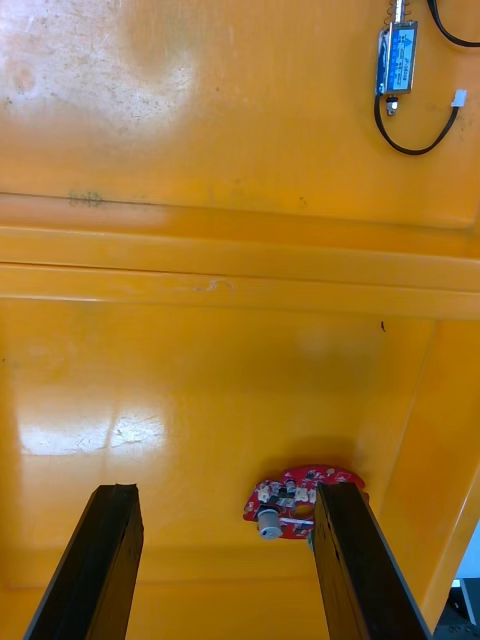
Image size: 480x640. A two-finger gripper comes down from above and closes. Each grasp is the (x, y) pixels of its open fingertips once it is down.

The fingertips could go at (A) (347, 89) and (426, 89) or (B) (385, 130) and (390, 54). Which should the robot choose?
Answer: A

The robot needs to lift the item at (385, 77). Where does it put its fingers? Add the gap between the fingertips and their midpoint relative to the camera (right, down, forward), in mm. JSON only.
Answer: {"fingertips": [[354, 97], [421, 89]], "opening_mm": 36, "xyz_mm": [82, -113, 203]}

